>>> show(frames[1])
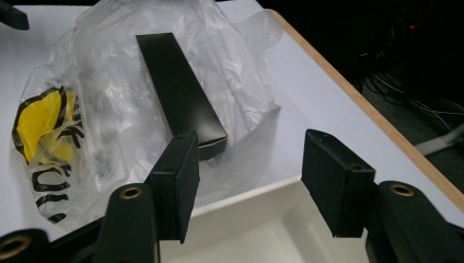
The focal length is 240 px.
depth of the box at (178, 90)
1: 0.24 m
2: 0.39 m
1
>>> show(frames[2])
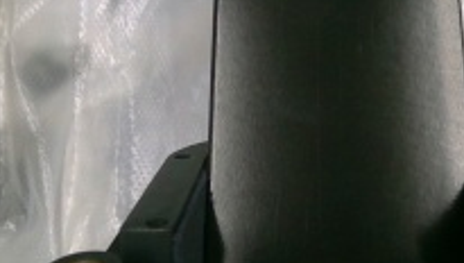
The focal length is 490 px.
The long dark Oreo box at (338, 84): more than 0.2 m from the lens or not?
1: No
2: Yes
1
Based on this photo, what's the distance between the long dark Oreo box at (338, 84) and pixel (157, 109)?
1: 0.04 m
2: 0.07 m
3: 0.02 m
2
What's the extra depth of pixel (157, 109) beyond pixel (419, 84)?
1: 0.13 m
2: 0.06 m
2
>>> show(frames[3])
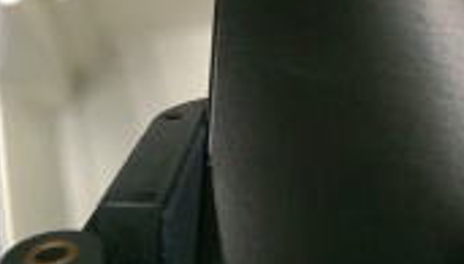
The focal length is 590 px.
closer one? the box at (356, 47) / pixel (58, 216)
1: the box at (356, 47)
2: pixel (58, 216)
1
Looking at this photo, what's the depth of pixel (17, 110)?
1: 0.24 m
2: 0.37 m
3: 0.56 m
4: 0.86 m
1
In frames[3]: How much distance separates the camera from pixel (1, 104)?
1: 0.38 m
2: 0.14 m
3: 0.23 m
3
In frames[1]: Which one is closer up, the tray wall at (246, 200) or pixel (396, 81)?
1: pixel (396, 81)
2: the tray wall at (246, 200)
2
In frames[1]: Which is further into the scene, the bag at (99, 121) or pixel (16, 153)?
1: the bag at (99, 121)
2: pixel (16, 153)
1
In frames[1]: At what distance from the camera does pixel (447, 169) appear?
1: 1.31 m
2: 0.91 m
1
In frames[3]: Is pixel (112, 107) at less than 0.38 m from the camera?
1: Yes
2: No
1
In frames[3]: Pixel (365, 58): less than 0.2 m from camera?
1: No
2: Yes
2
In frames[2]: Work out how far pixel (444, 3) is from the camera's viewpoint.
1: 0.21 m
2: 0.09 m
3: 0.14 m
2
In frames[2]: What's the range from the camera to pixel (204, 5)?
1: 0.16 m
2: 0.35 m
1
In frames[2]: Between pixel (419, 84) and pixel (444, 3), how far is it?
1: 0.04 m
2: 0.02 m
2
